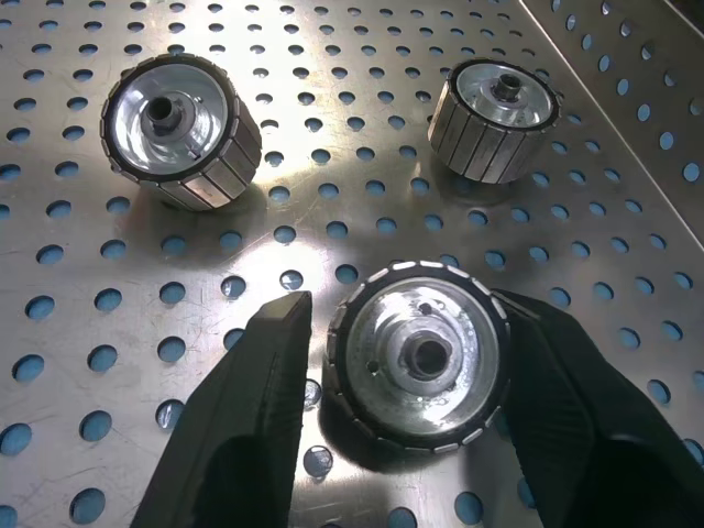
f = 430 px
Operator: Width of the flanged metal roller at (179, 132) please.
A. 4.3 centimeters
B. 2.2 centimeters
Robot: A
